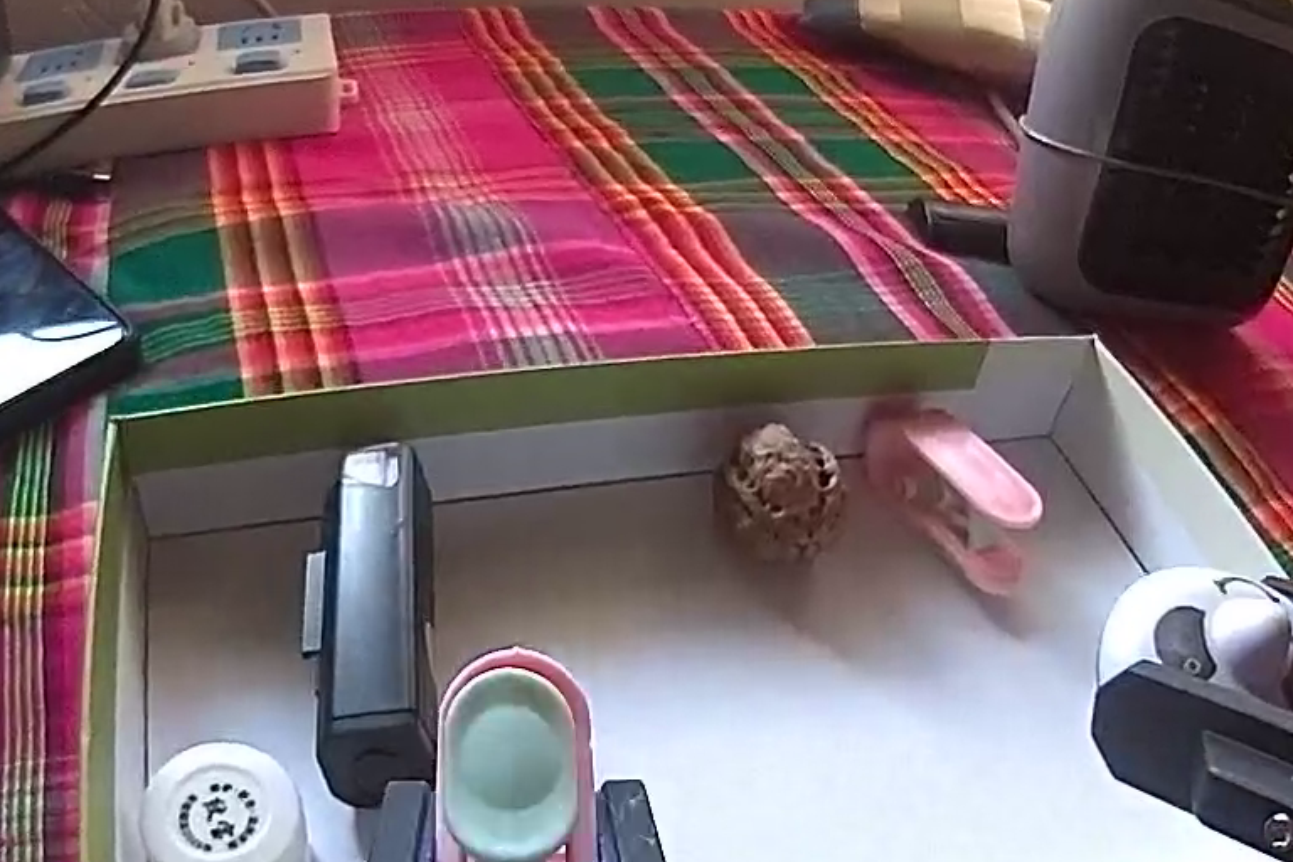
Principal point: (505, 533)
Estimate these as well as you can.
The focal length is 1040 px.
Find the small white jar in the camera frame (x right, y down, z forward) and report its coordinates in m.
-0.045, 0.045, 0.153
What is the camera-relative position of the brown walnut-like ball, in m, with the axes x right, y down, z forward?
0.055, -0.012, 0.208
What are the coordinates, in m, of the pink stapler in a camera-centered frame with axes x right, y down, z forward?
0.098, -0.011, 0.216
